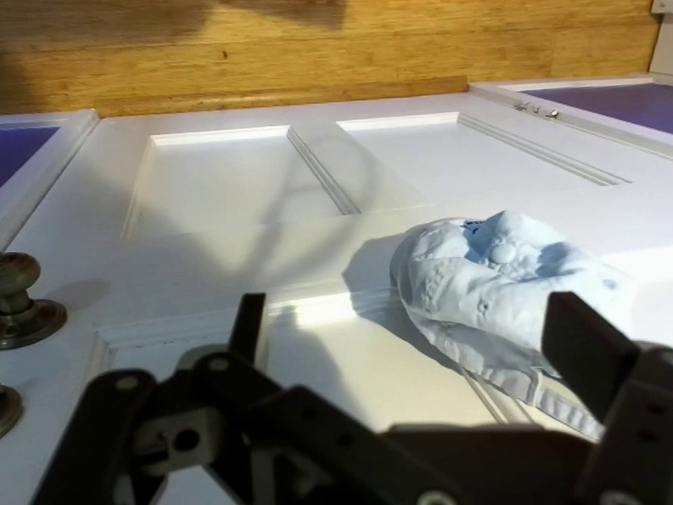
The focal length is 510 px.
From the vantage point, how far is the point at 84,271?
515mm

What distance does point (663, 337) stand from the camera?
16.62 inches

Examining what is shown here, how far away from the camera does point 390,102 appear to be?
1280mm

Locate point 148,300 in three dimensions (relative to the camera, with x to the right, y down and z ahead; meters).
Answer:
(-0.172, 0.044, 0.462)

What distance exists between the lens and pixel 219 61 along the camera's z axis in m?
1.217

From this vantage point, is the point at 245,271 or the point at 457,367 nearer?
the point at 457,367

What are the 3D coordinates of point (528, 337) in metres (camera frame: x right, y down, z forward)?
(0.110, 0.049, 0.302)

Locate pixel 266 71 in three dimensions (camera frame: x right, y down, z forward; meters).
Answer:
(-0.174, -0.445, 1.256)

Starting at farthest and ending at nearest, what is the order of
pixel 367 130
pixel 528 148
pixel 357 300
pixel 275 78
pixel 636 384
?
pixel 275 78 > pixel 367 130 > pixel 528 148 > pixel 357 300 > pixel 636 384

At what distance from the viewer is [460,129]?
1.048 metres

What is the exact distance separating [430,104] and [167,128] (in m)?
0.621

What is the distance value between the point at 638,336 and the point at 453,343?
16.6cm

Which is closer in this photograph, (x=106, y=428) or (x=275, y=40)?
(x=106, y=428)

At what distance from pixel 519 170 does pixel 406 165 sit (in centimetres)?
17.2

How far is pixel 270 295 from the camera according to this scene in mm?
468

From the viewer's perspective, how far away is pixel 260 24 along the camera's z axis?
3.956ft

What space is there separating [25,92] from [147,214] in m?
0.719

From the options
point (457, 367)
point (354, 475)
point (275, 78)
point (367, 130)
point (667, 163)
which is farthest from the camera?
point (275, 78)

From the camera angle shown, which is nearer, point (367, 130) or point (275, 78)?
point (367, 130)

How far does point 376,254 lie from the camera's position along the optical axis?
0.543 meters

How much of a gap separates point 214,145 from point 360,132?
0.987ft

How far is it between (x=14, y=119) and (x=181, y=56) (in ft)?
1.299

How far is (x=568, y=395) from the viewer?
0.328 meters
